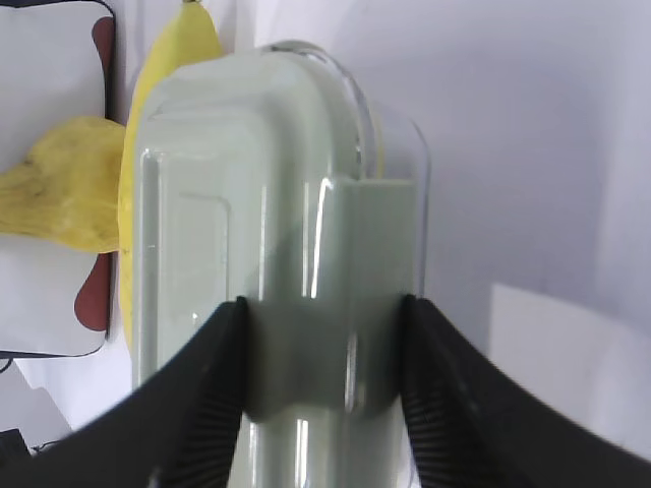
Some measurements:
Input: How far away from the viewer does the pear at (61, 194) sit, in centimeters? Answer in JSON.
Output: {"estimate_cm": 24.2}
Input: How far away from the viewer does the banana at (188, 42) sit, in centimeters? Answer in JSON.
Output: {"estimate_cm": 21.1}
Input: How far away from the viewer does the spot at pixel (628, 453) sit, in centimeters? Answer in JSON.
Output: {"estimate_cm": 6.3}
